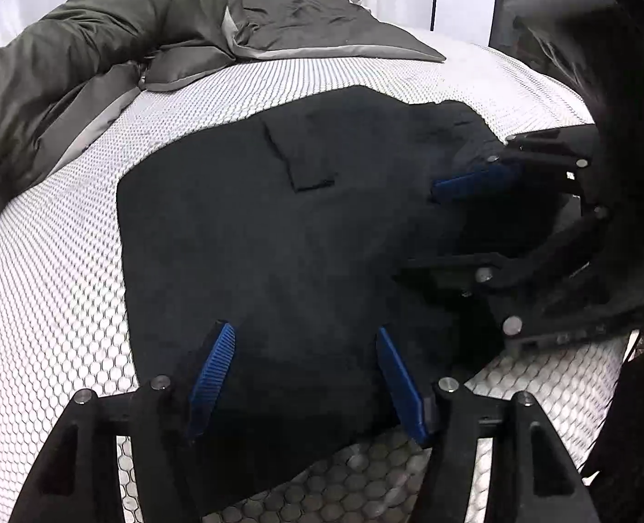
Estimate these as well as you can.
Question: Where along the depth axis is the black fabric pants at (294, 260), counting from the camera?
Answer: Approx. 15.0 cm

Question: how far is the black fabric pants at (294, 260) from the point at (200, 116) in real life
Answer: Approx. 31.3 cm

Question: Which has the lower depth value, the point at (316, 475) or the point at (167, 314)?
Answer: The point at (316, 475)

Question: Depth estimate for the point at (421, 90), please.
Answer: Approx. 35.7 cm

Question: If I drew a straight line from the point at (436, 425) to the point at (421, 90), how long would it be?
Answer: Approx. 44.1 cm

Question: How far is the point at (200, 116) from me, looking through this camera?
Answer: Approx. 33.2 cm

